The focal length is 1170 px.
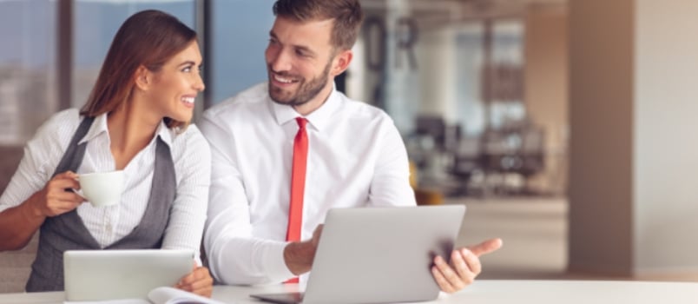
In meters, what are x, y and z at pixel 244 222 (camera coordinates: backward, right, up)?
(-2.77, -0.25, -0.17)

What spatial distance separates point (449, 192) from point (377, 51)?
11.3ft

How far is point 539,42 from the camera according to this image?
20766 mm

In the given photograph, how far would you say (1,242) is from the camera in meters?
2.62

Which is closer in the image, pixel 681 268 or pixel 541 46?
pixel 681 268

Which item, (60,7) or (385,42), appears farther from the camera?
(385,42)

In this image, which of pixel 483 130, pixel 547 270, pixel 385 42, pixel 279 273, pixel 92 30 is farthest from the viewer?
pixel 483 130

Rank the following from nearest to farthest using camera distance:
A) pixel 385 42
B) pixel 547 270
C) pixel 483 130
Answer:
pixel 547 270 → pixel 385 42 → pixel 483 130

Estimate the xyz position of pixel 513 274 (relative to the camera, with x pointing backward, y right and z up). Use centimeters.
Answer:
(-831, 117, -87)

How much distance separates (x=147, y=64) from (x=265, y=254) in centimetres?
51

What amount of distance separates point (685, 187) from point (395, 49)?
6.67 meters

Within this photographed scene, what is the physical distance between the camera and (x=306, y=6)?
110 inches

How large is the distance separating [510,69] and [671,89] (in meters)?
12.5

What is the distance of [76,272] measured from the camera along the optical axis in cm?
207

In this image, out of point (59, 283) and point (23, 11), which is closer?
point (59, 283)

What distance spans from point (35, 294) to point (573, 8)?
22.9 ft

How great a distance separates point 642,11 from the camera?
812 cm

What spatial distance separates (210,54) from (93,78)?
1244mm

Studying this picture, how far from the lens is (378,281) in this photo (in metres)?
2.17

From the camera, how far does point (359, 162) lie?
2920mm

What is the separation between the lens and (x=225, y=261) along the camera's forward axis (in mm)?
2629

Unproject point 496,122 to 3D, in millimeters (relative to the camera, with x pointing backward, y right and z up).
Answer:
(-20453, 2567, 522)

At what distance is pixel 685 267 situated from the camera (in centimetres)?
845
